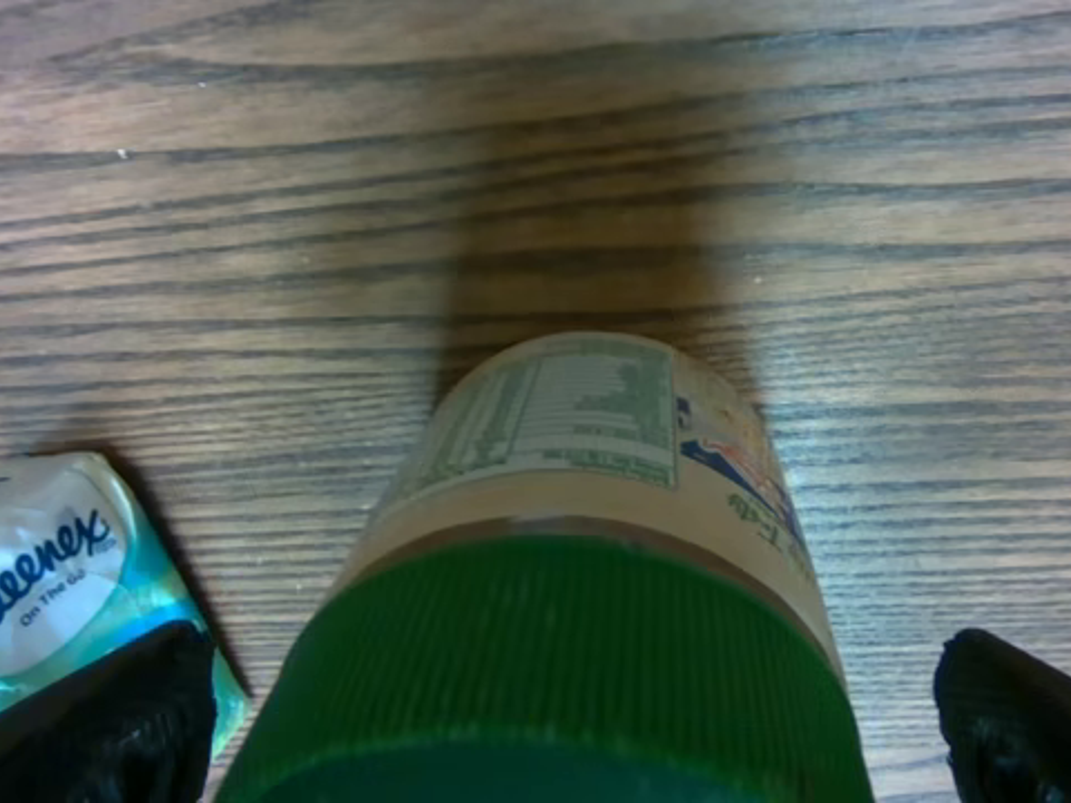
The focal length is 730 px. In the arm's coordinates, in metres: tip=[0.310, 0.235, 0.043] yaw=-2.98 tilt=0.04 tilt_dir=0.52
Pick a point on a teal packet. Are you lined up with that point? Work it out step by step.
Teal packet: pixel (32, 576)
Where the gripper would land: (604, 468)
Offset right in the image ≈ -0.097 m
Offset up in the image ≈ -0.009 m
Image right, in the arm's axes = (cos(yaw), sin(yaw)) = (cos(-2.98), sin(-2.98)) = (-0.987, -0.161)
Image up, in the arm's axes = (-sin(yaw), cos(yaw)) = (0.161, -0.987)
Move = offset right · image right + offset up · image up = -0.097 · (-0.987, -0.161) + (-0.009) · (0.161, -0.987) = (0.094, 0.025) m
New position = tip + move = (0.310, 0.235) + (0.094, 0.025) = (0.404, 0.260) m
Distance to move = √(0.094² + 0.025²) = 0.097 m
Lined up (within 0.02 m)? 0.097 ≥ 0.02, so no
